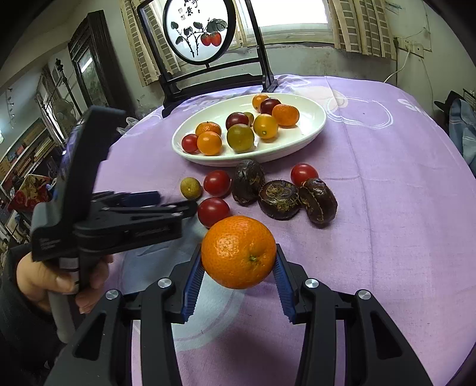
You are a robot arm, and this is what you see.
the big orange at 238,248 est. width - 0.043 m
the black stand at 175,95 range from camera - 0.537 m
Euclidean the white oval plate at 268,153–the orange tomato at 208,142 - 0.095 m
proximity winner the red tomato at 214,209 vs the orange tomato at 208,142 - the red tomato
